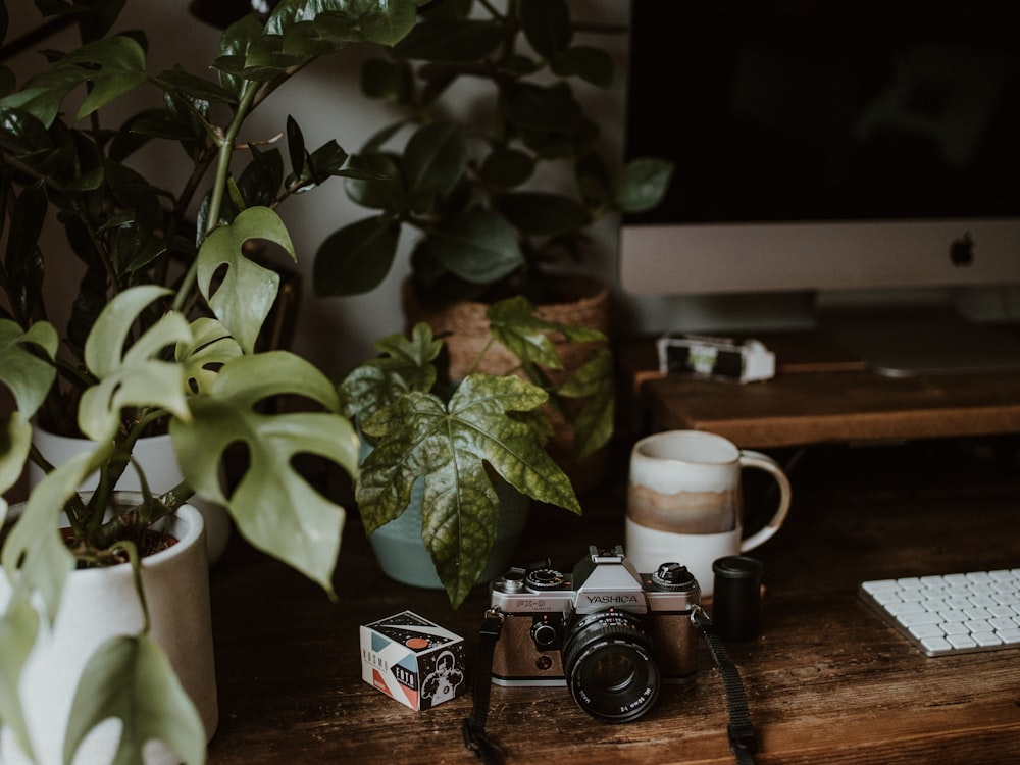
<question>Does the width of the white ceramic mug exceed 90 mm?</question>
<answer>Yes</answer>
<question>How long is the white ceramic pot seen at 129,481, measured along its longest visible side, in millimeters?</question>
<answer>156 mm, roughly.</answer>
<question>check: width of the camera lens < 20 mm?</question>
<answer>No</answer>
